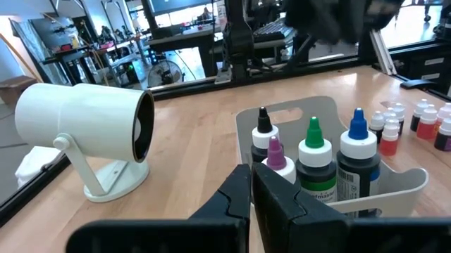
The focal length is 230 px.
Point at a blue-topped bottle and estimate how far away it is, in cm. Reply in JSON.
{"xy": [357, 157], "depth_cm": 18.6}
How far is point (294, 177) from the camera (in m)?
0.180
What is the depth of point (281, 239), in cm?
6.7
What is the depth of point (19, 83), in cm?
432.5
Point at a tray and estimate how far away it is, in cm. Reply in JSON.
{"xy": [397, 194], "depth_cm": 15.6}
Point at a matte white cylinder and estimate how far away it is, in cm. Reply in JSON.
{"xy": [91, 112], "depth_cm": 28.7}
